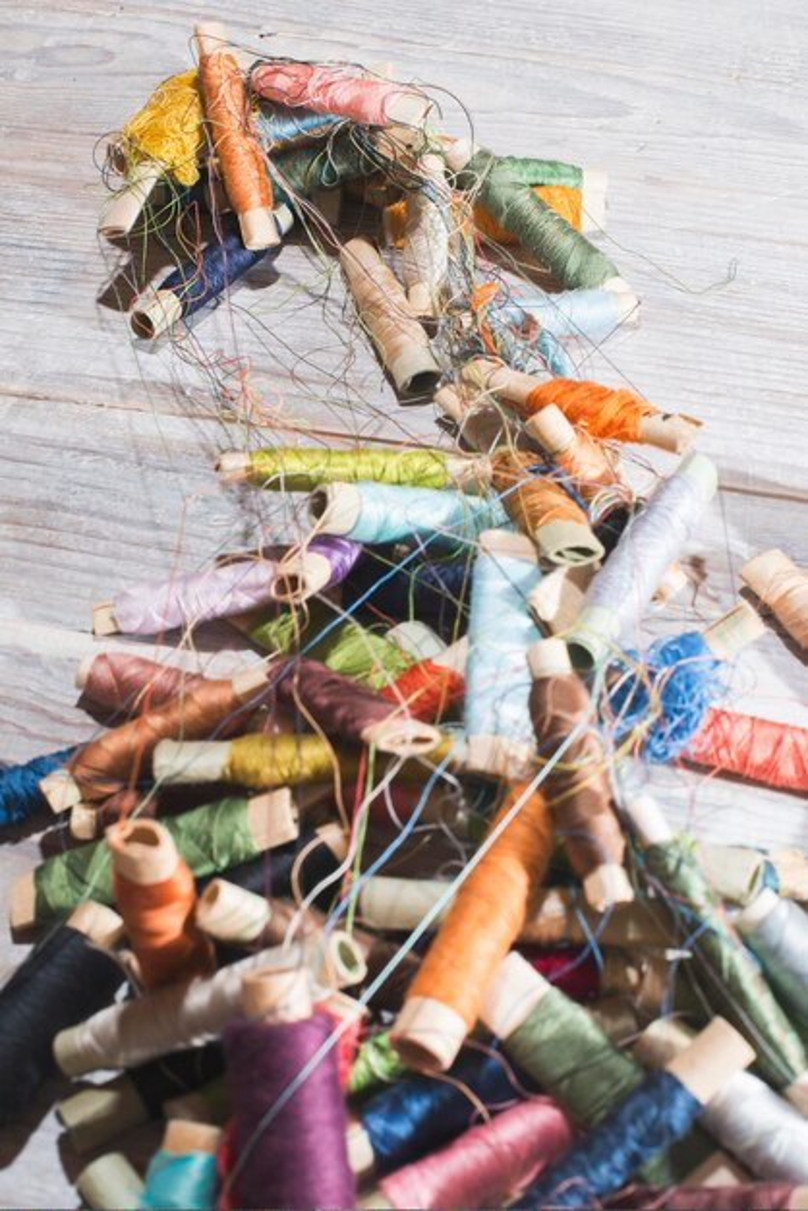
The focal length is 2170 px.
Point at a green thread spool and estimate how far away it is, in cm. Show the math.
Location: (192, 840)
Opposite edges: (12, 904), (288, 811)
Size in pixels = √((288 − 12)² + (904 − 811)²) = 291 px
Physical size ≈ 6.4 cm
Depth = focal length × physical size ÷ size in pixels = 2170 × 6.4 ÷ 291 = 47.7 cm
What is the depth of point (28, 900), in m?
0.48
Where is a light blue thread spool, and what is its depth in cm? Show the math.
Location: (501, 656)
Opposite edges: (497, 772), (505, 534)
Size in pixels = √((505 − 497)² + (772 − 534)²) = 238 px
Physical size ≈ 5.4 cm
Depth = focal length × physical size ÷ size in pixels = 2170 × 5.4 ÷ 238 = 49.2 cm
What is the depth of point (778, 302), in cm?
62.3
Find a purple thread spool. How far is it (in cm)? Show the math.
Location: (294, 1122)
Opposite edges: (273, 1024), (298, 1206)
Size in pixels = √((298 − 273)² + (1206 − 1024)²) = 184 px
Physical size ≈ 3.5 cm
Depth = focal length × physical size ÷ size in pixels = 2170 × 3.5 ÷ 184 = 41.3 cm
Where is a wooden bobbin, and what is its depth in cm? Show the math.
Location: (259, 215)
Opposite edges: (203, 22), (261, 246)
Size in pixels = √((261 − 203)² + (246 − 22)²) = 231 px
Physical size ≈ 6.5 cm
Depth = focal length × physical size ÷ size in pixels = 2170 × 6.5 ÷ 231 = 61.1 cm
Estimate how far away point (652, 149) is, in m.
0.67
